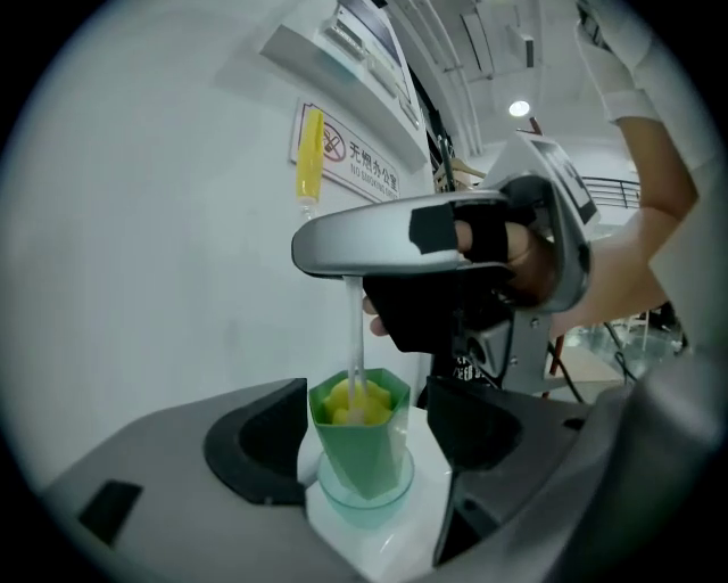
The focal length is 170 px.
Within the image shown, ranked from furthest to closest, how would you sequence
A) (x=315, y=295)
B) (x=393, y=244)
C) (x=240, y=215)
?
(x=315, y=295)
(x=240, y=215)
(x=393, y=244)

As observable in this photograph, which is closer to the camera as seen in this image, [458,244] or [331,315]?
[458,244]

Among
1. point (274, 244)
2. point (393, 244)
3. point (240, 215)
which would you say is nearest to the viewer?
point (393, 244)

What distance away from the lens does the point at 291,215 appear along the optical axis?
6.21 inches

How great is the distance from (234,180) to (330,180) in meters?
0.118

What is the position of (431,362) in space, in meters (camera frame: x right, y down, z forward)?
(0.179, 0.197, 0.441)

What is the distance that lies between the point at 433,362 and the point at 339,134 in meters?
0.537

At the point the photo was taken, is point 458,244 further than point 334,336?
No

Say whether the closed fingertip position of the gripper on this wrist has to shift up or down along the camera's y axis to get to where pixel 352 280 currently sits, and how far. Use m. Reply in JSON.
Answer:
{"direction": "up", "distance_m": 0.061}

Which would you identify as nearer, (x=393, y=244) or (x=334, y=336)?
(x=393, y=244)

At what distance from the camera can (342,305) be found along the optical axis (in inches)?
8.50

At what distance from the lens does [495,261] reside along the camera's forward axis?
91 millimetres

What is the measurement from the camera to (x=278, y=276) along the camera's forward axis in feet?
0.490

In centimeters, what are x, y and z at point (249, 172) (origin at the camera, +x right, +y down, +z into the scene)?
(-10.7, -10.9, 11.8)

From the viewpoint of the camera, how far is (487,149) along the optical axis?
124.60 inches

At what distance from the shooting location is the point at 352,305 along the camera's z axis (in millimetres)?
112

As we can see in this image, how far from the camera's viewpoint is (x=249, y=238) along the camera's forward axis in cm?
12.6

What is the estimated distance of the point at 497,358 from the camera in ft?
0.313

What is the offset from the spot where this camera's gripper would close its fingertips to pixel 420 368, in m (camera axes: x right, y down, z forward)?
(0.130, 0.146, 0.305)

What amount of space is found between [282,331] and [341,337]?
8.1 cm

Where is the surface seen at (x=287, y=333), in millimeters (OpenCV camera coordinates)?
(-78, 40, 156)

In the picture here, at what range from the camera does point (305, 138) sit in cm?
10.0

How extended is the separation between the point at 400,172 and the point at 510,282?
1.248ft

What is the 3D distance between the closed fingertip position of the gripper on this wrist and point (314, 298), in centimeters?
10.8

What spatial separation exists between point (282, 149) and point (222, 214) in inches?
3.88

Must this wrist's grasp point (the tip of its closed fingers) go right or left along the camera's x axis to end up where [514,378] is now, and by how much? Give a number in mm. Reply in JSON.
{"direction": "right", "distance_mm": 99}

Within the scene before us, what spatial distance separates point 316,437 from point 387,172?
1.512 ft
